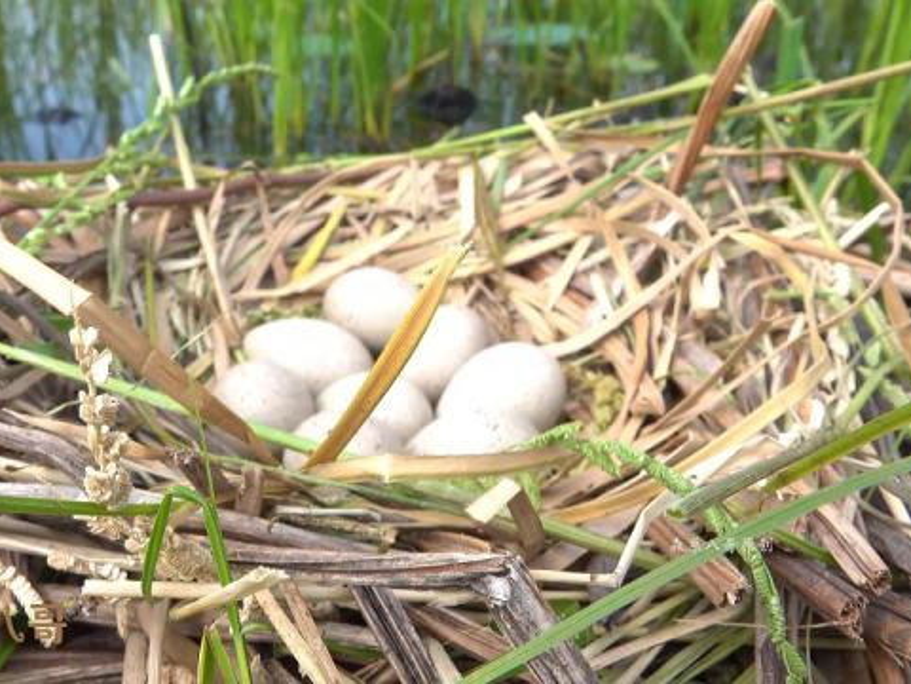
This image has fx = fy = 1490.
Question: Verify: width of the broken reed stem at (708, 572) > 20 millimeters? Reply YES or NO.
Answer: NO

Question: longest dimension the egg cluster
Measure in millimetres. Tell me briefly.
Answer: 127 millimeters or so.

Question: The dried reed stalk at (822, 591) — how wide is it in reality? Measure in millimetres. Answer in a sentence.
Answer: I'd put it at 10 millimeters.

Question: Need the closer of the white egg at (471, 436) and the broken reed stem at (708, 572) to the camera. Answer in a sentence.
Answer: The broken reed stem sits closer.

